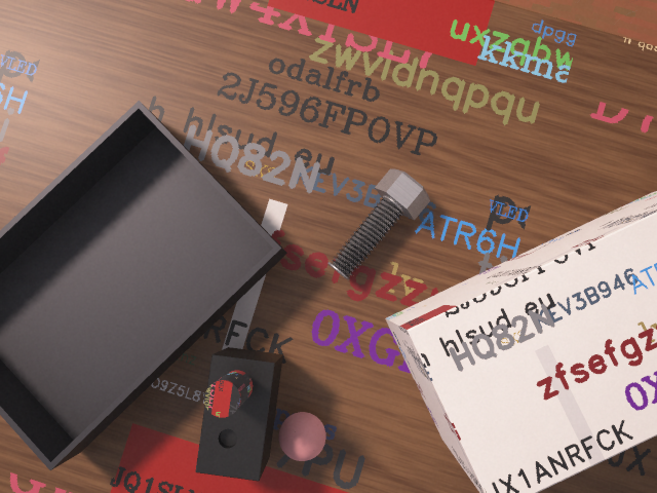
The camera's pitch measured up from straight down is 5 degrees.
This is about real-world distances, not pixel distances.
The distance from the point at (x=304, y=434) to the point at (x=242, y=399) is 8 cm.
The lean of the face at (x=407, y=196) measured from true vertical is 89 degrees.
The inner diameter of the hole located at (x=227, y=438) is 1 cm.
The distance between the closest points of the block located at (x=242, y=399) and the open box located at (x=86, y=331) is 2 cm.
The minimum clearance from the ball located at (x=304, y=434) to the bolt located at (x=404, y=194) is 9 cm.
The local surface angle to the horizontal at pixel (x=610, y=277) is 0 degrees.
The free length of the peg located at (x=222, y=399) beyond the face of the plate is 5 cm.
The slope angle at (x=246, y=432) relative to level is 0 degrees.
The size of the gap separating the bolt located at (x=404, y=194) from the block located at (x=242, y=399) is 7 cm.
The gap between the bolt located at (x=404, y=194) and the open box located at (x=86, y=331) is 3 cm.
